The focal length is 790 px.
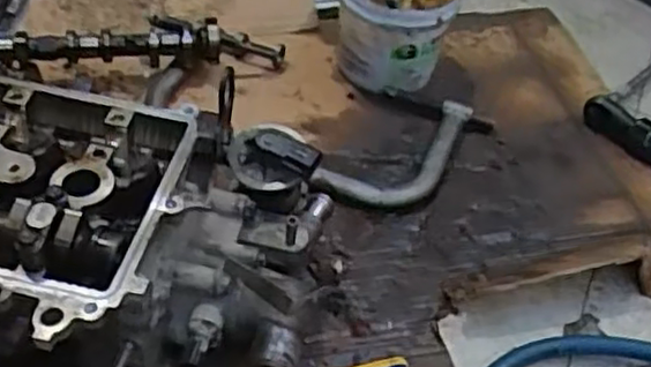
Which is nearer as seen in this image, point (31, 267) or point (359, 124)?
point (31, 267)

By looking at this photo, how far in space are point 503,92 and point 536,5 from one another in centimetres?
20.1

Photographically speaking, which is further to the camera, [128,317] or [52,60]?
[52,60]

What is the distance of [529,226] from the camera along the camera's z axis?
28.04 inches

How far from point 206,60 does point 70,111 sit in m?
0.216

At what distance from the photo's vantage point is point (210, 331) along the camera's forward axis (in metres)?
0.522

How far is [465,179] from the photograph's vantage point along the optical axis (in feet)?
2.426

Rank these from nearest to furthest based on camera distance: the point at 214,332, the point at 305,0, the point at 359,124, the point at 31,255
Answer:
the point at 31,255 < the point at 214,332 < the point at 359,124 < the point at 305,0

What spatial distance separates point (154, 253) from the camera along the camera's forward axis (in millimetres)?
524

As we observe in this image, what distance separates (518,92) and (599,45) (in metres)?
0.162

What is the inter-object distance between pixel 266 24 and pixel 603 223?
16.06 inches

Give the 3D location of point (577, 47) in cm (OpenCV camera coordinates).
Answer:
(29.3, -15.7, 92.2)

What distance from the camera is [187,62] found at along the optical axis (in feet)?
2.536

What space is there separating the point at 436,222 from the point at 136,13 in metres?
0.395

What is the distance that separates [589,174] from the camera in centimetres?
77.3

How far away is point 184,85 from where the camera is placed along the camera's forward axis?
78.8 cm

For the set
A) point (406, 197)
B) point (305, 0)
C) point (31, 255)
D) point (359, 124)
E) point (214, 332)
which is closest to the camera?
point (31, 255)

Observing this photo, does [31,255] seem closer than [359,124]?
Yes

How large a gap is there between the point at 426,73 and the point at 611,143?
0.201 meters

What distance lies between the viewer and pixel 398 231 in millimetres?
685

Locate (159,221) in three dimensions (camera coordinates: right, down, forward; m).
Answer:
(-0.105, 0.024, 0.503)

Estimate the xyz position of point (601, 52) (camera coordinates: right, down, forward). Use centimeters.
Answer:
(32.3, -15.3, 93.0)

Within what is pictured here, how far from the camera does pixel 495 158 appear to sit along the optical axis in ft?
2.506
